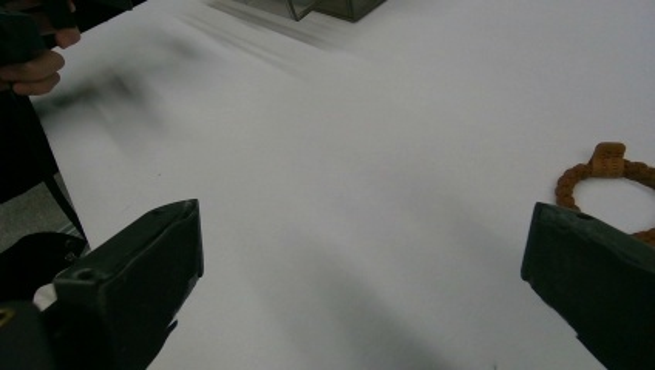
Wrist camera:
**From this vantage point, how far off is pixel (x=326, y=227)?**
19.4 cm

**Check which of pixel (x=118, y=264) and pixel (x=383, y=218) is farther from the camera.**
pixel (x=383, y=218)

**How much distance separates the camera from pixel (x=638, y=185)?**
16.3 cm

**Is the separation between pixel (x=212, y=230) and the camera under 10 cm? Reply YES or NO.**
NO

